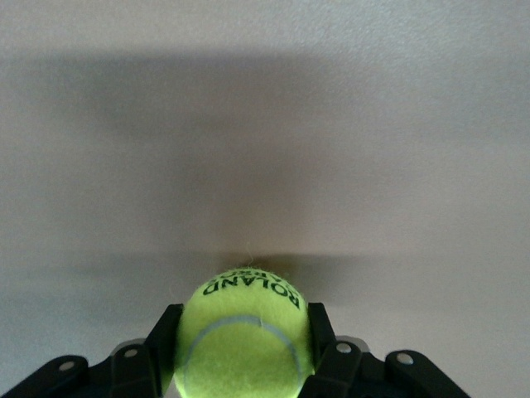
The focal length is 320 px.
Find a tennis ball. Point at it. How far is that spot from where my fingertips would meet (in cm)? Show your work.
Where the fingertips would meet: pixel (245, 317), depth ≈ 16.4 cm
Tennis ball: pixel (243, 335), depth ≈ 12.1 cm
Ahead = object depth - fingertip depth = 12.1 - 16.4 = -4.3 cm
Right of the fingertips ≈ 0.2 cm
Down from the fingertips ≈ -0.9 cm
Distance = sqrt(ahead^2 + right^2 + down^2) = sqrt((-4.3)^2 + 0.2^2 + (-0.9)^2) = 4.4 cm
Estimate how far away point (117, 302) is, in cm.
17.8
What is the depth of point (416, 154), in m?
0.14
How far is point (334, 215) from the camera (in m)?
0.15
